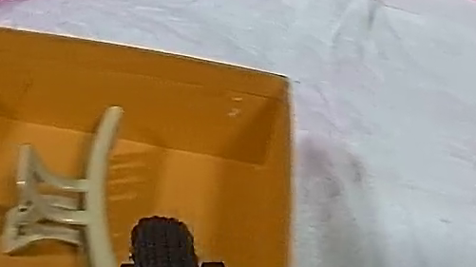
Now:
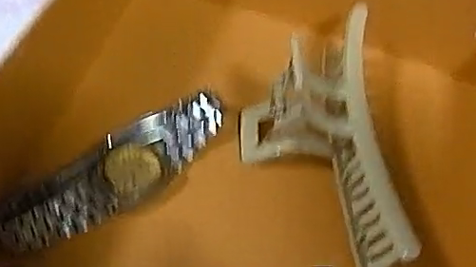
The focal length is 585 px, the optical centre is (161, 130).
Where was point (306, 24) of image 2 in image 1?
[76, 127]
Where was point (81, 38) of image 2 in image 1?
out of view
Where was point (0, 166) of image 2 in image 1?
out of view
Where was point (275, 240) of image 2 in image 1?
out of view
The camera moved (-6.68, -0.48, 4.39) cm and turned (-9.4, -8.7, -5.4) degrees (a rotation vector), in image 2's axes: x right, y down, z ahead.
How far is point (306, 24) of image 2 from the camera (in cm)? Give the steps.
Same point in image 1: (76, 127)
Lens distortion: too large to triangulate
Estimated depth ~ 28.6 cm
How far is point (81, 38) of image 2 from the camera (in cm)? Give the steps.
Same point in image 1: out of view, so can't triangulate
Estimated depth ~ 24.3 cm
